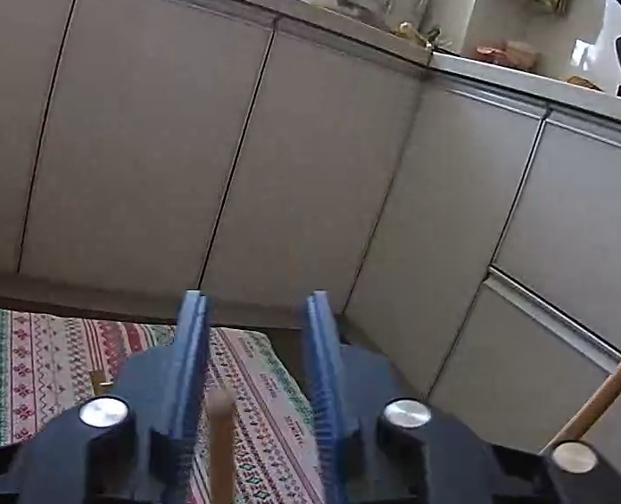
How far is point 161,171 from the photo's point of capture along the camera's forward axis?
107.1 centimetres

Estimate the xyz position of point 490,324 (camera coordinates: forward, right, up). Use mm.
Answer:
(1017, 345, -145)

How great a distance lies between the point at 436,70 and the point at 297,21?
0.359 metres

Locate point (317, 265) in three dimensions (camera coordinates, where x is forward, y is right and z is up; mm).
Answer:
(1342, 16, -33)

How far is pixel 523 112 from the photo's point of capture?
0.984 m

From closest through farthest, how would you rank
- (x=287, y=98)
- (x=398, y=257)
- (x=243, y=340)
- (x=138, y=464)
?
(x=138, y=464)
(x=243, y=340)
(x=287, y=98)
(x=398, y=257)

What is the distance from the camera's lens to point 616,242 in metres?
0.795

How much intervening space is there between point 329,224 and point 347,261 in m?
0.125

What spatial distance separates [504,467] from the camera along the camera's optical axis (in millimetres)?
80

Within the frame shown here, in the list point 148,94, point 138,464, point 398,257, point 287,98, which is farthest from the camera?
point 398,257

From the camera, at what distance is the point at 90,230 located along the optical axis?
3.482ft

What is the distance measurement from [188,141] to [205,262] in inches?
11.12

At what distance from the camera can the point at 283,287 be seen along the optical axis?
133.2 cm

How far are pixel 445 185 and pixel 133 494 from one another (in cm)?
115.2

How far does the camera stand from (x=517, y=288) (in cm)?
96.7

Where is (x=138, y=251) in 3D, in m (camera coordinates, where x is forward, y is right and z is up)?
(1.129, -0.362, -0.003)

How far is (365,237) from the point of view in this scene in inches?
53.69

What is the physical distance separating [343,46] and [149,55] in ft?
1.371

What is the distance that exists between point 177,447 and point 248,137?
3.553 feet

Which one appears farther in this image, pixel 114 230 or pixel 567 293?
pixel 114 230

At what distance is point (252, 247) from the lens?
124.2 cm

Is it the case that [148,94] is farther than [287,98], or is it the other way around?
[287,98]
